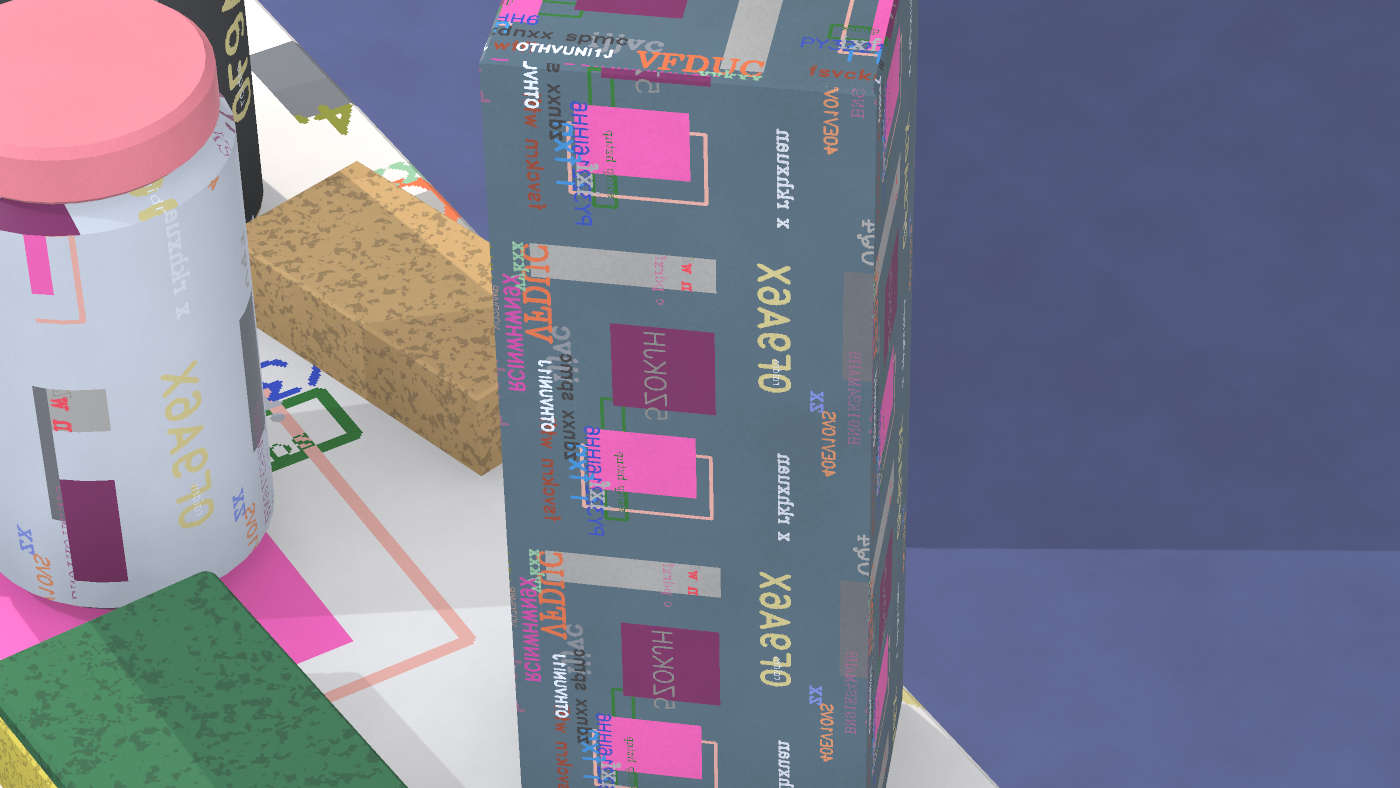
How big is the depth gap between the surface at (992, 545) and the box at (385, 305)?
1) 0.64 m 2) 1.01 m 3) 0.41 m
2)
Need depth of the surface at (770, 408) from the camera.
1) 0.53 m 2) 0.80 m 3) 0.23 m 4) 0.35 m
2)
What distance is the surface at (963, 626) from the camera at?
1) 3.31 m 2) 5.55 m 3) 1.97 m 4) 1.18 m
3)
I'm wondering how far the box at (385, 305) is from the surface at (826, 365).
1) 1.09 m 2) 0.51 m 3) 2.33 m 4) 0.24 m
4)
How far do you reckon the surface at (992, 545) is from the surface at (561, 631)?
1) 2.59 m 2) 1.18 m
2)
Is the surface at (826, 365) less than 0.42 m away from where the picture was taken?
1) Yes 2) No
2)
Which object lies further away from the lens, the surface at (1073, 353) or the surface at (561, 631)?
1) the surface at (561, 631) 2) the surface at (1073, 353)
2)
